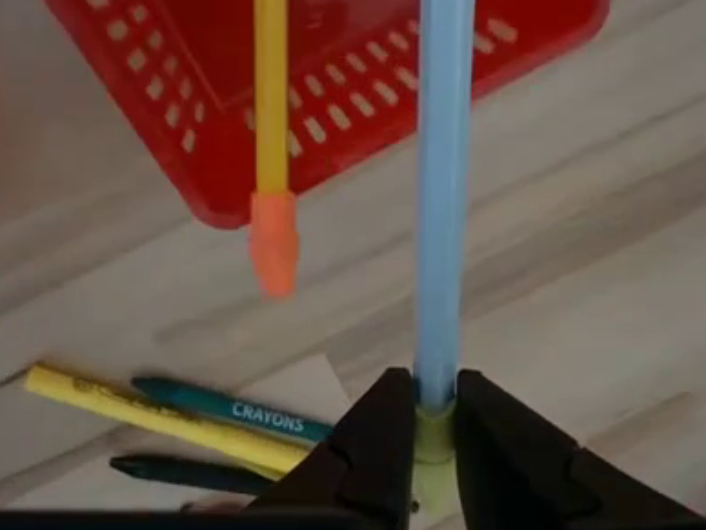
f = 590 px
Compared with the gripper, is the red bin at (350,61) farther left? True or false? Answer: true
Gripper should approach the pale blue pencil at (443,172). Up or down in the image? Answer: up
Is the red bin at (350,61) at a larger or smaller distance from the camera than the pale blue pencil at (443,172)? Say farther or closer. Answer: farther
